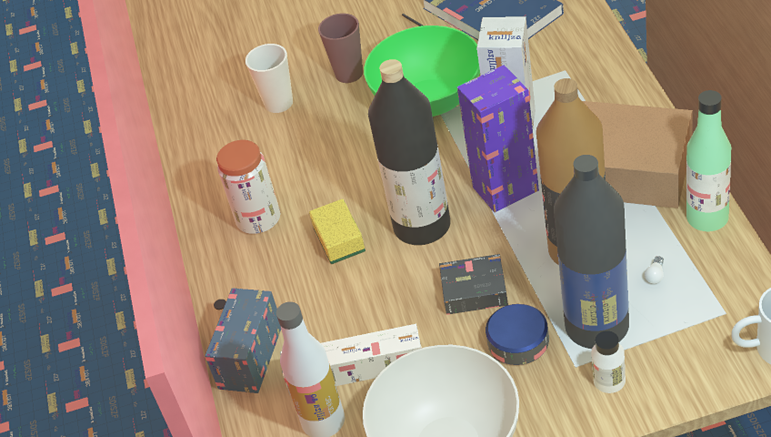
hey which is further back, the bottle near 592,255 or pixel 443,211
Pixel 443,211.
From this vantage point, how far off is the mug near 762,329?
Approximately 178 cm.
Am I right that pixel 54,79 is closer to the camera than the box near 473,284, or not?
No.
Tell me how far into the scene pixel 655,128 sits, measured from the camera.
Approximately 204 cm.
